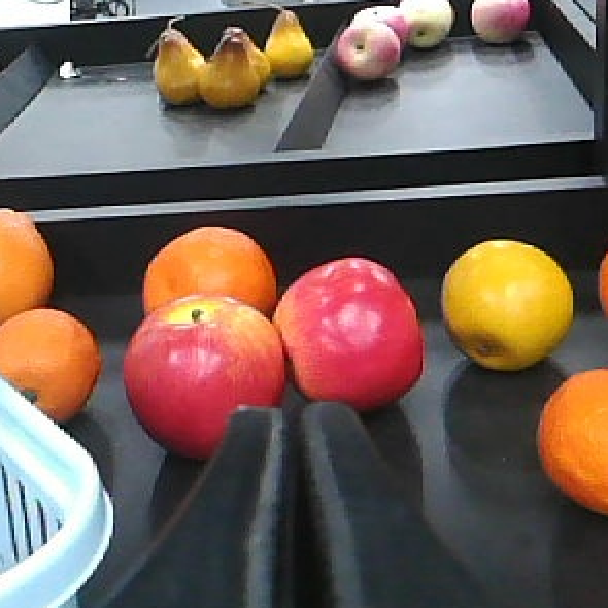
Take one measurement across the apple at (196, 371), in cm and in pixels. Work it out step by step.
Real span ≈ 9.6 cm
Endpoints: (136, 417), (267, 318)
Apparent span = √((267 − 136)² + (417 − 318)²) = 164 px
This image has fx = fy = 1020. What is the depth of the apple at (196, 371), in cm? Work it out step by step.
Depth = focal length × real span ÷ apparent span = 1020 × 9.6 ÷ 164 = 59.7 cm
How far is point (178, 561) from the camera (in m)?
0.08
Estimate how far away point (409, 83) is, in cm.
134.1
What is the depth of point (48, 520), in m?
0.37
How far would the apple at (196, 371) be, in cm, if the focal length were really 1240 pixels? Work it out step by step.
Depth = focal length × real span ÷ apparent span = 1240 × 9.6 ÷ 164 = 72.6 cm
